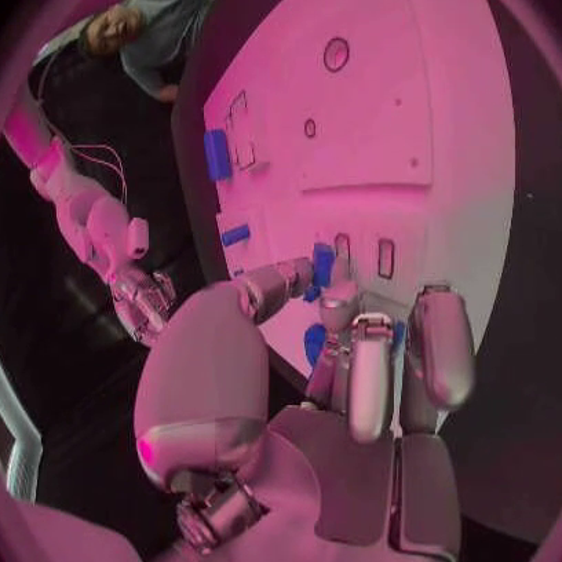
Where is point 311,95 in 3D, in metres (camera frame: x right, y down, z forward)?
(0.022, -0.116, 0.119)

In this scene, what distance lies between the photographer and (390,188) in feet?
0.344

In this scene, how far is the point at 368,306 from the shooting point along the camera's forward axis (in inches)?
5.60

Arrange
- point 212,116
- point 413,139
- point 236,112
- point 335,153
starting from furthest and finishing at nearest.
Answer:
point 212,116
point 236,112
point 335,153
point 413,139

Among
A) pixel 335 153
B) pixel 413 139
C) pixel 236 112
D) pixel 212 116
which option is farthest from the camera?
pixel 212 116

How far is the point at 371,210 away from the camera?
0.118 meters

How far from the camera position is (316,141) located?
0.131m

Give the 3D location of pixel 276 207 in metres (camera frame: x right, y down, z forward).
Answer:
(-0.006, -0.065, 0.199)

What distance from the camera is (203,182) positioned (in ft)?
1.154

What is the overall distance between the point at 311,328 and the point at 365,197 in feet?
0.430

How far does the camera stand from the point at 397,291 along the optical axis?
0.117m

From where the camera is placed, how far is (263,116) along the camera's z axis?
0.166 metres

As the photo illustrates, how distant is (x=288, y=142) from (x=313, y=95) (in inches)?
1.70

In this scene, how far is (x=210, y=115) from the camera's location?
9.87 inches

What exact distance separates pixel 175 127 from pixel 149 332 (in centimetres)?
43.2

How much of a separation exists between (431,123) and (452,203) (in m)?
0.040

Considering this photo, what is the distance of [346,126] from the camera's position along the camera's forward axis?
108 millimetres

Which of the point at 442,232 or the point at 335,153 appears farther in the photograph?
the point at 335,153

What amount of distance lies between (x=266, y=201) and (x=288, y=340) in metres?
0.167

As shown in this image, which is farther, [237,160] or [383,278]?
[237,160]

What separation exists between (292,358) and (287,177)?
0.220 meters

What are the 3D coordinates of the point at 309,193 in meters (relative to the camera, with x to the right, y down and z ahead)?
(0.024, -0.063, 0.159)
